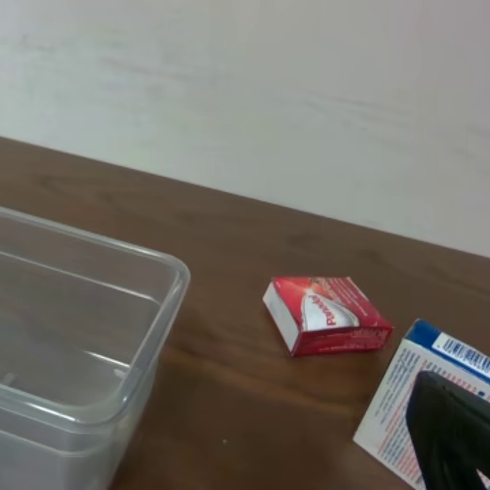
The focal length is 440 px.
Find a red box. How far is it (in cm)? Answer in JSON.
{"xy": [327, 317], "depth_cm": 35.1}
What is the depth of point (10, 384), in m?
0.294
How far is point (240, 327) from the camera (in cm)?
38.0
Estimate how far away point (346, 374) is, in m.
0.350
